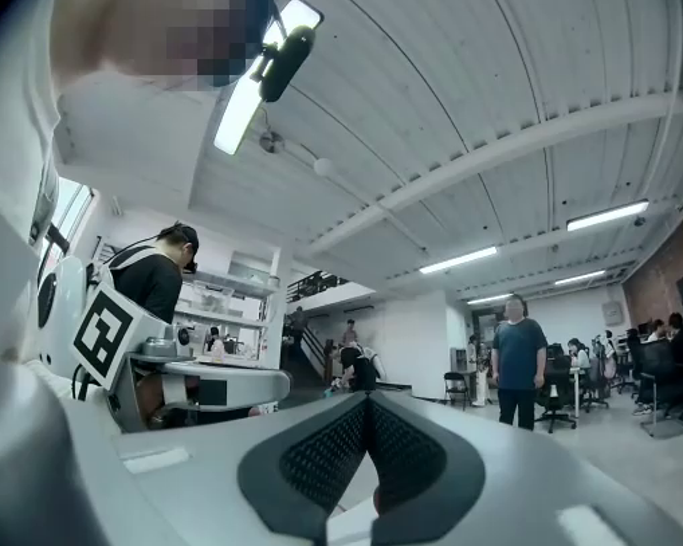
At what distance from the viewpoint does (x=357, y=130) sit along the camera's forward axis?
1592 millimetres

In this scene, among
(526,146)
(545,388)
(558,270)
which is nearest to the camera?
(526,146)

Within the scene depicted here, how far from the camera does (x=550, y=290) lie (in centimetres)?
370.7

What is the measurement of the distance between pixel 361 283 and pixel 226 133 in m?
3.436

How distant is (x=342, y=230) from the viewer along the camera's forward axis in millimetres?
2787

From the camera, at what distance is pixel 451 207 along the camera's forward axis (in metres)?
2.311

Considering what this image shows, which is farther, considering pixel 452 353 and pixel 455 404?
pixel 452 353

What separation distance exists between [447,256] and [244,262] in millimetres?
6546

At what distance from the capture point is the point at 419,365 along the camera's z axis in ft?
14.185

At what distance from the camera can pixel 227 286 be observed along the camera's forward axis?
2.357 metres

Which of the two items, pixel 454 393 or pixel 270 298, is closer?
pixel 270 298

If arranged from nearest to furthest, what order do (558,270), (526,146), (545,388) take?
(526,146) → (545,388) → (558,270)

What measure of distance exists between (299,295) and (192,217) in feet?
14.825

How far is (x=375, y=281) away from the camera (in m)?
4.417

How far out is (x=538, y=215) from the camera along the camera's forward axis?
2050mm

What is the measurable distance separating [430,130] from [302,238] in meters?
2.363

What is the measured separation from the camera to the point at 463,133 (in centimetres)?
141.6

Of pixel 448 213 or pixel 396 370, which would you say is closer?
pixel 448 213

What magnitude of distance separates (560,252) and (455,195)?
3.004m

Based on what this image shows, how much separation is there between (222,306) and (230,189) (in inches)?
54.81

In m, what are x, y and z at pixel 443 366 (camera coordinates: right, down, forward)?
(2.289, 2.132, 3.915)

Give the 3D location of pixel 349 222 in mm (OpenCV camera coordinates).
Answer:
(99, -684, 2703)

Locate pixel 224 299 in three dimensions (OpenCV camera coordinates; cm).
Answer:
(-125.2, 26.2, 205.4)
